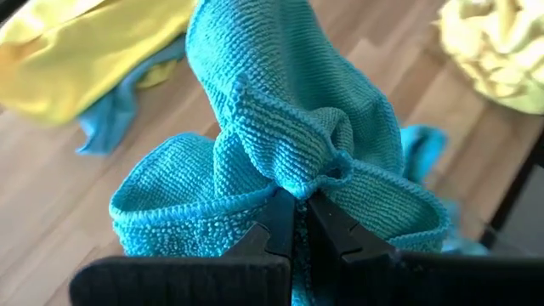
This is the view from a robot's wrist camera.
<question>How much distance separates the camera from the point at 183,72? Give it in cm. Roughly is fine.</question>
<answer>about 39 cm</answer>
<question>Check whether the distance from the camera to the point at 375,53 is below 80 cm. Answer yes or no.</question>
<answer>yes</answer>
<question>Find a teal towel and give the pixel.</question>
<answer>297,127</answer>
